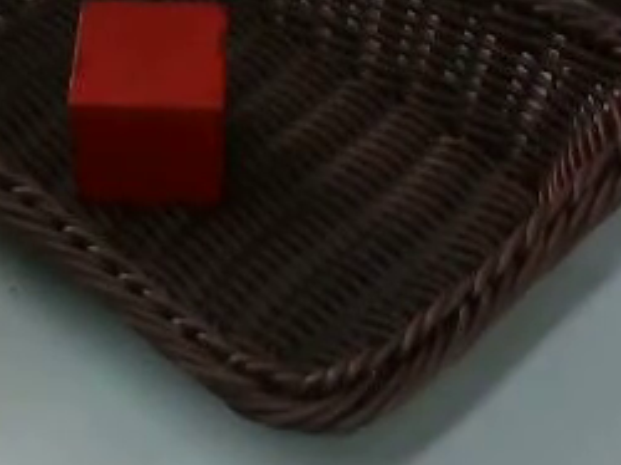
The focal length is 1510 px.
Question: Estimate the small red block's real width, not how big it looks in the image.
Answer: 1.9 in.

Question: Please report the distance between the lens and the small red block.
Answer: 18.9 in.

